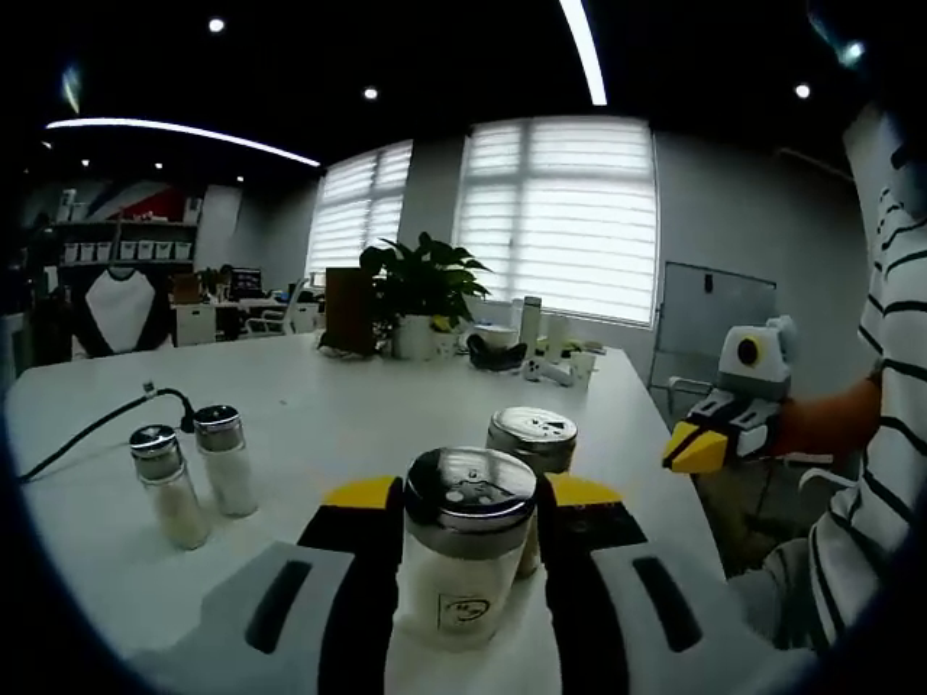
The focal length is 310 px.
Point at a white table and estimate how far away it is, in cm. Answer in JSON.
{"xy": [333, 407], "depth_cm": 44.5}
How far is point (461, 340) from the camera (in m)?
1.045
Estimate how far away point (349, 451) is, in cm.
32.7
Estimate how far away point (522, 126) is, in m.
2.226
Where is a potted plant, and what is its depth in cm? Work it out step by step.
Position in the image: (420, 297)
Opposite edges: (376, 307), (475, 280)
Apparent size = √((475 − 376)² + (307 − 280)²) = 103 px
True size ≈ 28.9 cm
Depth = focal length × true size ÷ apparent size = 310 × 28.9 ÷ 103 = 87.0 cm
